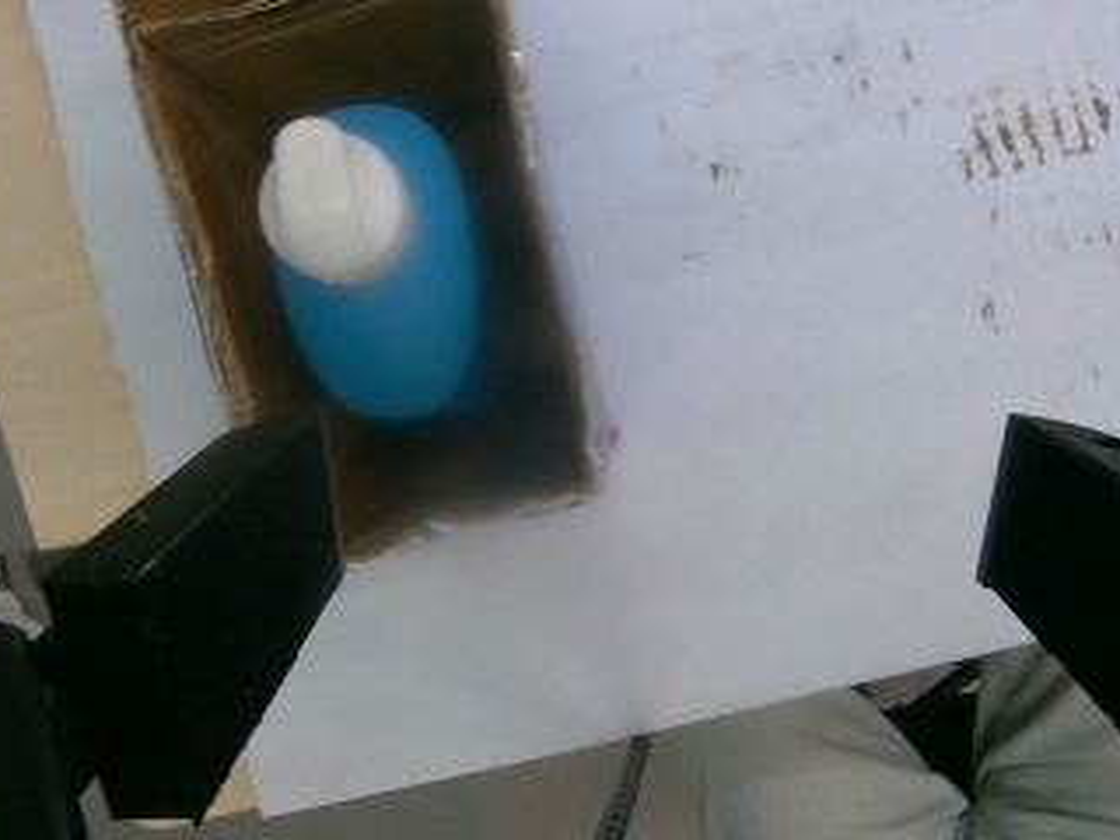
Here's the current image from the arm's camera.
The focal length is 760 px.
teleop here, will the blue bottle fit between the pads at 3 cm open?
no

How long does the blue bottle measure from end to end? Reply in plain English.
around 8.2 cm

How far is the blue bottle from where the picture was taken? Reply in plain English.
It's 16.7 cm away.

